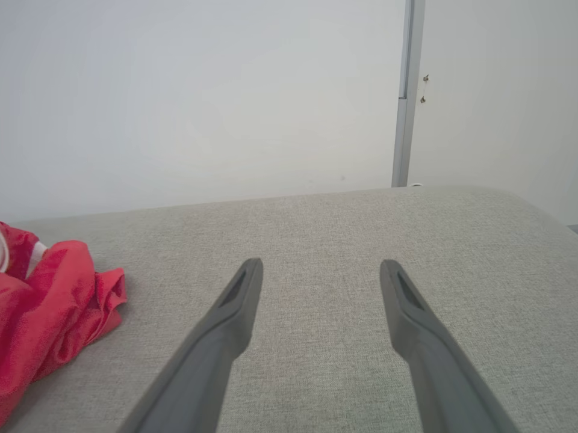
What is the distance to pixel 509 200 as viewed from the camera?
0.357m

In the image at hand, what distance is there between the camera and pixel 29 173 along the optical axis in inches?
21.45

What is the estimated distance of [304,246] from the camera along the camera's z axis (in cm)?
29.5

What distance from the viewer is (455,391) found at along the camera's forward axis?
58mm

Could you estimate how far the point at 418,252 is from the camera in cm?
26.8

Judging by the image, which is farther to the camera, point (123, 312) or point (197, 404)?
point (123, 312)

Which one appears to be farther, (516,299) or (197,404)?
(516,299)

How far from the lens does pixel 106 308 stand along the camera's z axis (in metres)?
0.225

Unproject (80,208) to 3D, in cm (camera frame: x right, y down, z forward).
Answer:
(-38.3, -1.4, 58.1)

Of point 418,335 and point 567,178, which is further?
point 567,178

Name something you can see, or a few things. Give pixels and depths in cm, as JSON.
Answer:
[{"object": "pale wall", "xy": [174, 89], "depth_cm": 48.8}]

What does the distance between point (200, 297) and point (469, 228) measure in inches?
10.69

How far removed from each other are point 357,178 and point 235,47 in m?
0.306

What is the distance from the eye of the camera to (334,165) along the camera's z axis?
1.836 ft

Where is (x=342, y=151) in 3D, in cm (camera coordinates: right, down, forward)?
(10.1, -12.1, 54.7)

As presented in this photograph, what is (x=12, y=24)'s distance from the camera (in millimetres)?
435

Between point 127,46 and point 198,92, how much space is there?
11.4cm

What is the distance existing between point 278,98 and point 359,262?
0.343 meters
